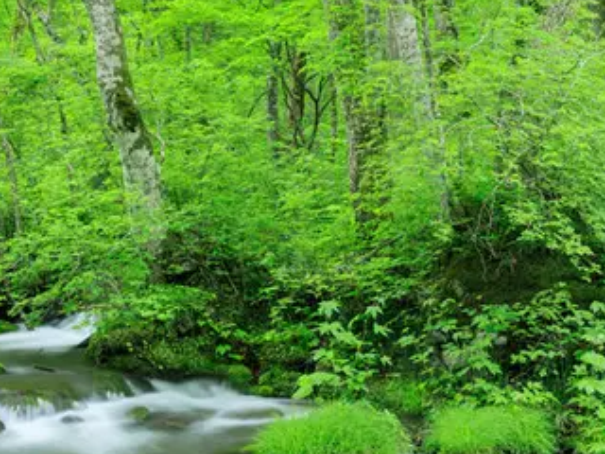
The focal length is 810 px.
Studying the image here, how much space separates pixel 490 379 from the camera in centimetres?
727

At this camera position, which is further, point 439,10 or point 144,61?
point 144,61

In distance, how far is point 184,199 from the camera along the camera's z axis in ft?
36.0

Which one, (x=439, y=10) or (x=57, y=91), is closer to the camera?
(x=439, y=10)

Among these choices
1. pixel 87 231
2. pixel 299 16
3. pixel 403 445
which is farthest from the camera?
pixel 299 16

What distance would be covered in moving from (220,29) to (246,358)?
9.47 m

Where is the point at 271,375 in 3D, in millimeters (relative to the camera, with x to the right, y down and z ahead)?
(-353, 1659, 9074)

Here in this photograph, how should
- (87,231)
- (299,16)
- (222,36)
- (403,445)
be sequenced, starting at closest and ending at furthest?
(403,445) < (87,231) < (299,16) < (222,36)

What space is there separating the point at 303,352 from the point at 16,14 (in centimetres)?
1313

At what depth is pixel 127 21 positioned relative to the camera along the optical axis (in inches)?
600

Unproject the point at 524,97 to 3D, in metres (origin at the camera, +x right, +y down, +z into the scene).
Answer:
(2.04, -1.19, 7.39)

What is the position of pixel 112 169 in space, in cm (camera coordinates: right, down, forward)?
(-272, -83, 1147)

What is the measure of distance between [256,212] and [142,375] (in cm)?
247

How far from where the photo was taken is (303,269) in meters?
9.29

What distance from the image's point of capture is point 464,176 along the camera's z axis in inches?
318

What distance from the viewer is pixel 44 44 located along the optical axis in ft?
53.6

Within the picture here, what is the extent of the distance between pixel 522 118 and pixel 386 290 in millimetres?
2236

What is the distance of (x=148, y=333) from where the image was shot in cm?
970

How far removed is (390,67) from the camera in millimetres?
7978

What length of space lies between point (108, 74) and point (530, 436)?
6.29m

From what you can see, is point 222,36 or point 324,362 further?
point 222,36

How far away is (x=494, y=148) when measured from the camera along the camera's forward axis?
765 centimetres

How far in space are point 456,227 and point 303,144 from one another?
635 centimetres
